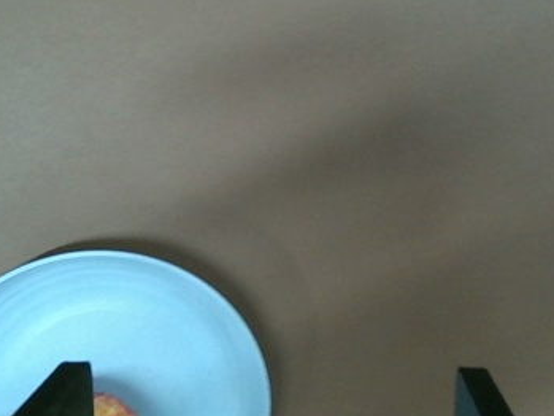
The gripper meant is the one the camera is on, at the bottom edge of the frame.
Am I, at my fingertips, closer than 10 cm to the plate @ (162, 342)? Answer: no
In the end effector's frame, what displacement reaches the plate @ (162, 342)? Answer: left: 8.3 cm; down: 6.1 cm; forward: 20.7 cm
